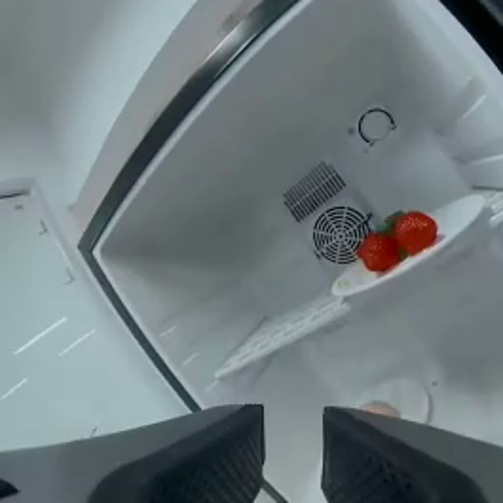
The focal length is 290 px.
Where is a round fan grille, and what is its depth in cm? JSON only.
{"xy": [338, 228], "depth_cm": 39.0}
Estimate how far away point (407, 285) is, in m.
0.387
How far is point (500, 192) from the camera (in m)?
0.212
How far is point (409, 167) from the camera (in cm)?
33.9
